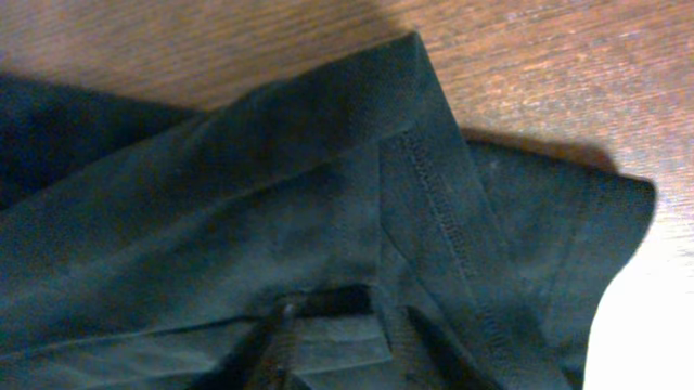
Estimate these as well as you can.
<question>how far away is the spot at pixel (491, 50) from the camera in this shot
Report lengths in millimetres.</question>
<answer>roughly 126 mm</answer>
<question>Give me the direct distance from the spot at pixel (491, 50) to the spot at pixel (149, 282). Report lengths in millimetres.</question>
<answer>roughly 175 mm</answer>
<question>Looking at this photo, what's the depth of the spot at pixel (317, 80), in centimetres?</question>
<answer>roughly 13.4 cm</answer>
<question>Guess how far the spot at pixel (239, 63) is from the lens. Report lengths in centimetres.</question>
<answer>roughly 14.6 cm</answer>
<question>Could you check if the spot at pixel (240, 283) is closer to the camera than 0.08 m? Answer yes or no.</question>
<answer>no</answer>
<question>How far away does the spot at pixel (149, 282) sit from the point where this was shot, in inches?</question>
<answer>roughly 6.4 in</answer>
